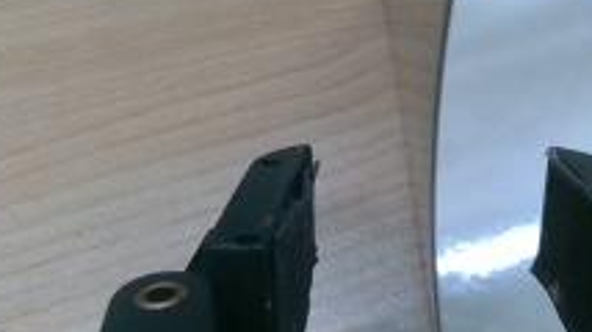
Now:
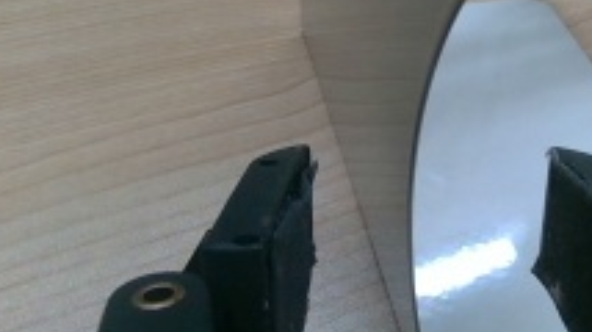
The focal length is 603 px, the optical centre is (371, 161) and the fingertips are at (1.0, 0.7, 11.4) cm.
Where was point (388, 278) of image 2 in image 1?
[427, 262]
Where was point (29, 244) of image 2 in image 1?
[62, 220]
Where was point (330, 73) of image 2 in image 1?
[372, 46]
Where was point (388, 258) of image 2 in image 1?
[427, 243]
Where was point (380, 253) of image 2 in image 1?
[423, 235]
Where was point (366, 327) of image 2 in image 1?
[404, 314]
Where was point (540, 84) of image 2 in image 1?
out of view
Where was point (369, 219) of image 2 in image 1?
[417, 197]
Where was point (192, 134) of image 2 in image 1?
[228, 109]
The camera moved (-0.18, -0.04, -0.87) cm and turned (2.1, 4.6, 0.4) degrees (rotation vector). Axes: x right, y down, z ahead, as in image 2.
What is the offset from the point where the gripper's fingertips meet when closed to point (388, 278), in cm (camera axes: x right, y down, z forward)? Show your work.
Match in image 1: (427, 262)
Lens distortion: small
Without the rotation = (427, 262) rotated by (-2.1, -4.6, -0.4) degrees = (379, 284)
Parallax in x = 379 - 388 = -9 px, too small to triangulate
Estimated depth ≈ 13.1 cm
Right of the camera = (x - centre x) · depth / focal length = (388 - 371) · 13.1 / 603 = 0.4 cm
Down from the camera = (y - centre y) · depth / focal length = (278 - 161) · 13.1 / 603 = 2.5 cm
From the fingertips = (right, down, depth) - fingertips = (0.4, 2.5, 13.1) - (1.0, 0.7, 11.4) = (-0.6, 1.8, 1.7) cm
Between the fingers? no
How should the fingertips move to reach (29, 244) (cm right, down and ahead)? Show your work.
Match in image 1: (62, 220)
Lens distortion: small
Without the rotation = (62, 220) rotated by (-2.1, -4.6, -0.4) degrees = (-3, 248)
Parallax in x = -3 - 29 = -32 px
Pixels from centre = -3 - 371 = -374 px
Depth = (focal length · move right - pixels from centre · move ahead) / parallax = (603 · (-0.18) - (-374) · (-0.87)) / (-32) = (-108.54 - 325.38) / (-32) = -433.92 / (-32) = 13.6 cm
Right of the camera = (x - centre x) · depth / focal length = (29 - 371) · 13.6 / 603 = -7.7 cm
Down from the camera = (y - centre y) · depth / focal length = (244 - 161) · 13.6 / 603 = 1.9 cm
From the fingertips = (right, down, depth) - fingertips = (-7.7, 1.9, 13.6) - (1.0, 0.7, 11.4) = (-8.7, 1.2, 2.2) cm
Between the fingers? no
